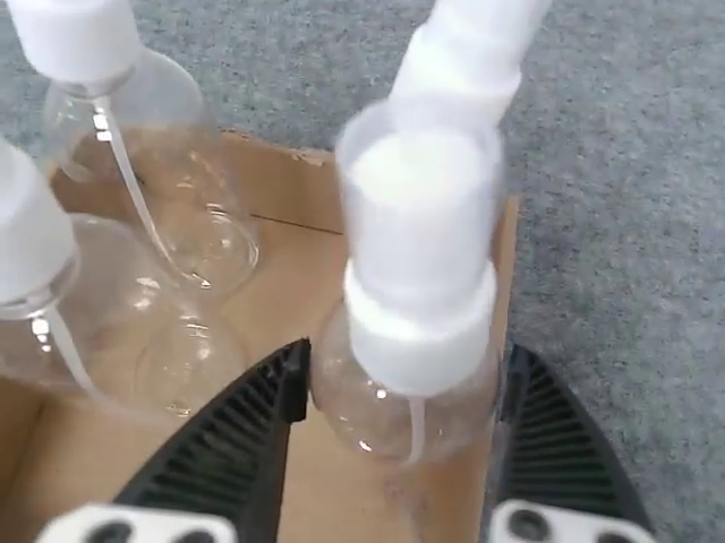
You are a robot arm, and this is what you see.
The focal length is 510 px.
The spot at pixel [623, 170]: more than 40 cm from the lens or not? no
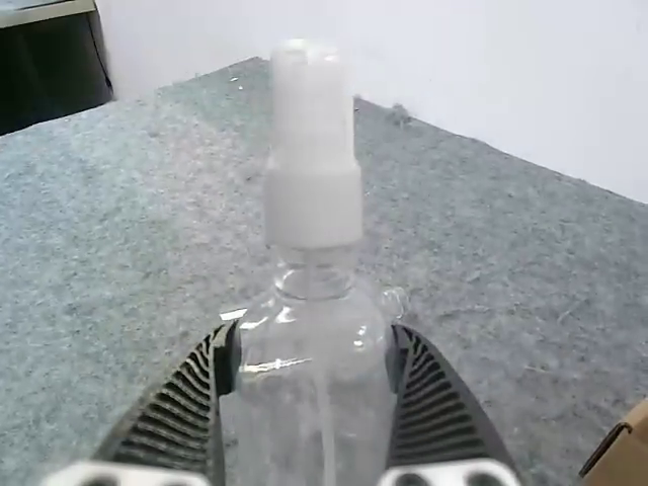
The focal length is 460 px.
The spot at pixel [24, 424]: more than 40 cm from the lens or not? no
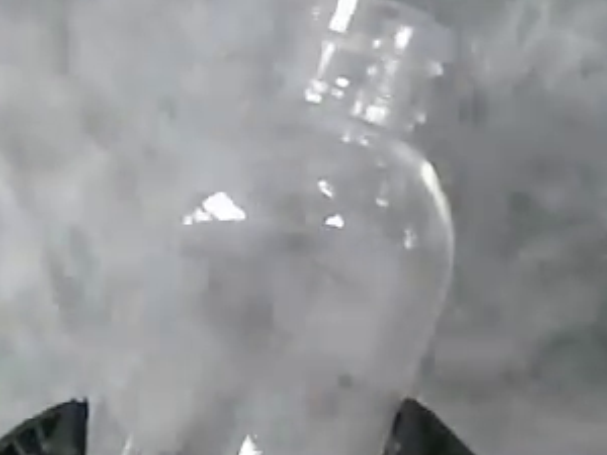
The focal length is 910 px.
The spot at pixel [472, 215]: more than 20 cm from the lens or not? no
